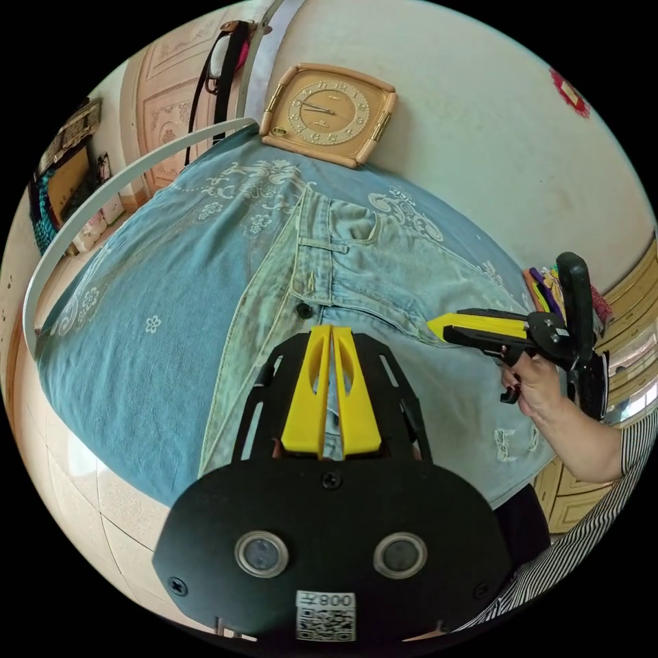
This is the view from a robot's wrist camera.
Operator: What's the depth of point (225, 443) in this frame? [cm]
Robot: 14.5
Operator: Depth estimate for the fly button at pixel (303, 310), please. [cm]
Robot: 21.9
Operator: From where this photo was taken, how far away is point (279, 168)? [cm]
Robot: 35.5
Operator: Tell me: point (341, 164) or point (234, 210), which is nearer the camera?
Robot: point (234, 210)
